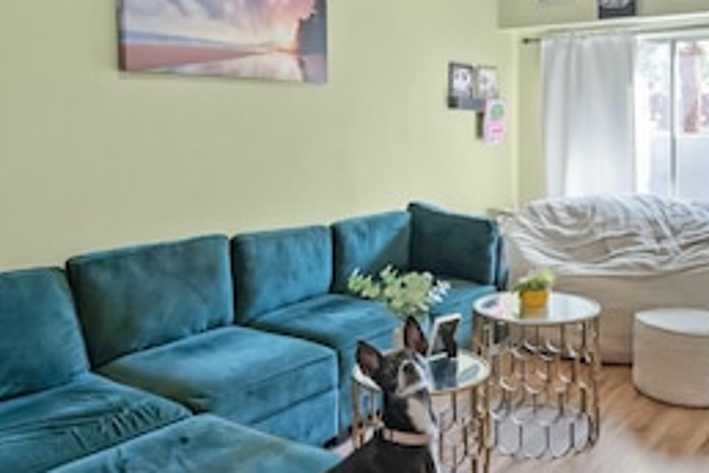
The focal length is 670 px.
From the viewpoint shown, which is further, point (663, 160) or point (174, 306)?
point (663, 160)

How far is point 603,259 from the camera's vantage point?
154 inches

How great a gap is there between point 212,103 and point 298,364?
1.32m

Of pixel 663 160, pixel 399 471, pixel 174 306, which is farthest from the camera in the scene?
pixel 663 160

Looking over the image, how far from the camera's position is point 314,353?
2.81 metres

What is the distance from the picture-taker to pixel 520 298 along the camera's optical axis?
9.84 ft

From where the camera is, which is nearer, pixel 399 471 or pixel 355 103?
pixel 399 471

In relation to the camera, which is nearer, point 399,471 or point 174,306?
point 399,471

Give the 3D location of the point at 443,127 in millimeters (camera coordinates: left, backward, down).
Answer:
(-664, -4673, -786)

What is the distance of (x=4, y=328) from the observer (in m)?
2.49

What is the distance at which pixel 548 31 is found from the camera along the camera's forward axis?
17.0ft

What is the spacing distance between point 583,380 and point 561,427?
0.52 m

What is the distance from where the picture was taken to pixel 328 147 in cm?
383

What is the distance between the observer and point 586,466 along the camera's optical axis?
2.65m

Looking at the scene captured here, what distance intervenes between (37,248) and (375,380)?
1928 millimetres

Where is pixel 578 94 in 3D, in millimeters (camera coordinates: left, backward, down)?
(-1809, -5047, -1134)

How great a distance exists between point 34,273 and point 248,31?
56.4 inches

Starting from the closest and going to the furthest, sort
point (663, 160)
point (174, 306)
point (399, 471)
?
point (399, 471), point (174, 306), point (663, 160)

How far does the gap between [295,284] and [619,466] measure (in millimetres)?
1681

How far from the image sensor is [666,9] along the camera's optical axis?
440 cm

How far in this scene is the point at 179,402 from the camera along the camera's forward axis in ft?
8.11

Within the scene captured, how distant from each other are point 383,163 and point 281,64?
3.31ft

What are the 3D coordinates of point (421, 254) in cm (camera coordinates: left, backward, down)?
(-44, -409, 9)
